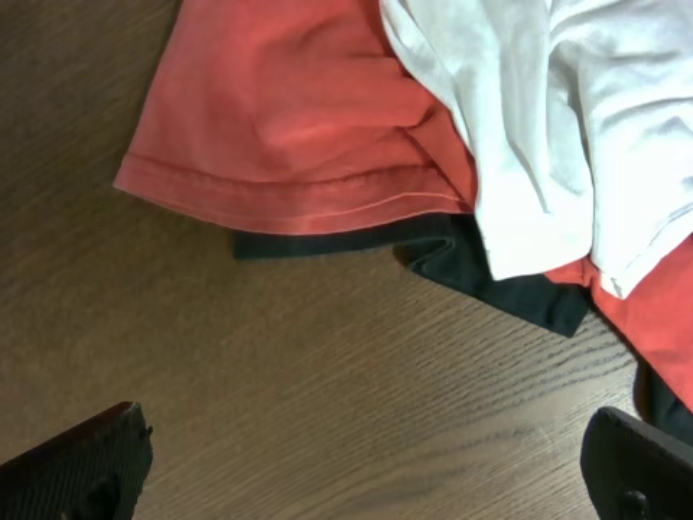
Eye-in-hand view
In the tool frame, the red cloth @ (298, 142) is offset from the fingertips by 3 centimeters to the left, 3 centimeters up and 13 centimeters forward.
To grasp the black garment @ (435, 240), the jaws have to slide right.
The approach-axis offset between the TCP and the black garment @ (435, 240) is 11 centimeters.
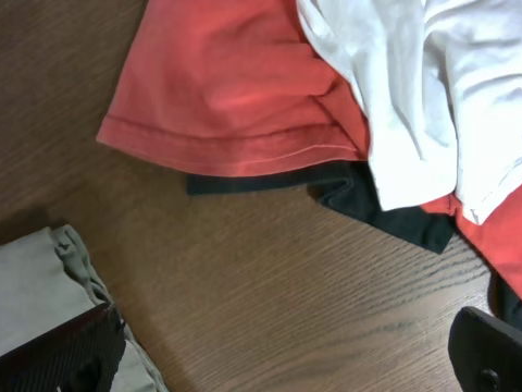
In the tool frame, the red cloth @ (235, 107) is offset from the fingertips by 3 centimeters to the left, 3 centimeters up and 13 centimeters forward.
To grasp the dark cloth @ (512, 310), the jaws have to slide right.
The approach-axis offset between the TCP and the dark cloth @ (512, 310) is 9 centimeters.
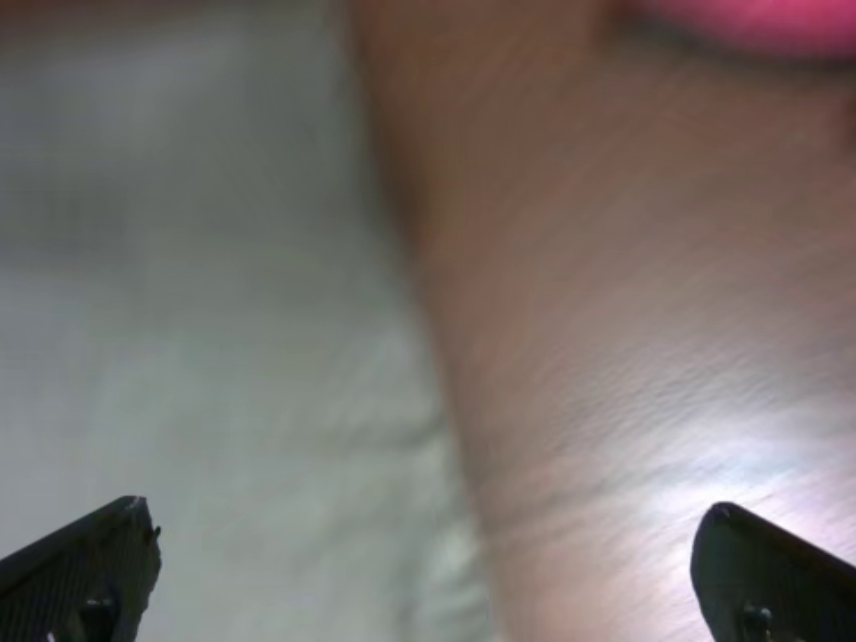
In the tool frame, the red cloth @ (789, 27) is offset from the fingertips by 9 centimeters to the right, 8 centimeters up and 9 centimeters forward.
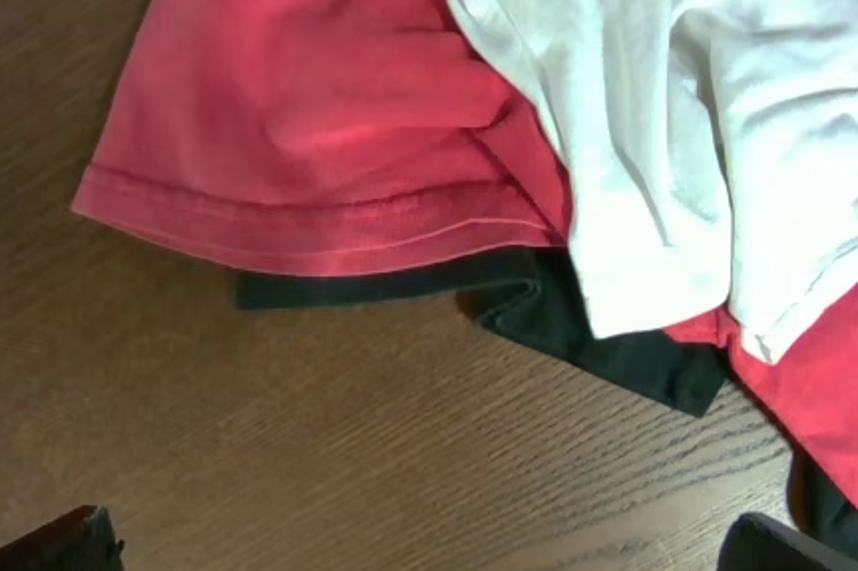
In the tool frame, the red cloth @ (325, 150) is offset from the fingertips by 3 centimeters to the left, 3 centimeters up and 13 centimeters forward.
